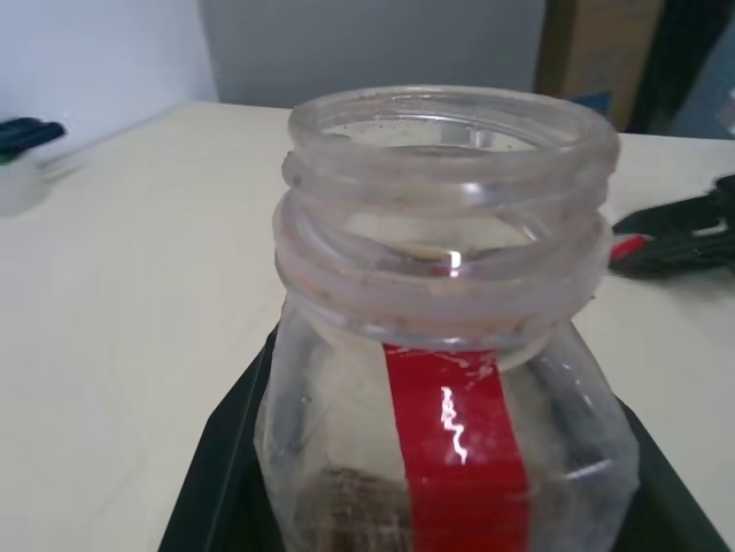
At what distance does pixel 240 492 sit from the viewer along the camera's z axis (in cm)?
5.9

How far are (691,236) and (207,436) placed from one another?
0.965 ft

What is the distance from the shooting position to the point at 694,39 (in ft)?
2.788

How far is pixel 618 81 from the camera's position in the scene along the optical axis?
88.2 cm

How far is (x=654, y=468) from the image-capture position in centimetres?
6.6

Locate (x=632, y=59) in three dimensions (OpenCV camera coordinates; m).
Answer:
(0.509, -0.424, 0.864)

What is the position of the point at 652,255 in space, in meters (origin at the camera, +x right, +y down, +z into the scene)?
(0.172, -0.014, 0.272)

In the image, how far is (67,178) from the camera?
483 mm

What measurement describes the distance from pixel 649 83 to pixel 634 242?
31.46 inches

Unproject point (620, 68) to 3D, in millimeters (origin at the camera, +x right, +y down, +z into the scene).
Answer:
(489, -409, 869)

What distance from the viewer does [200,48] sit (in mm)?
768

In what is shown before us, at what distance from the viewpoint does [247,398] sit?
0.070m

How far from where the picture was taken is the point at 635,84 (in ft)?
2.886

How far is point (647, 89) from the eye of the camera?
882mm

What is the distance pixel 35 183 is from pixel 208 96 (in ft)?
1.390

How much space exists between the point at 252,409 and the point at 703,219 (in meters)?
0.295
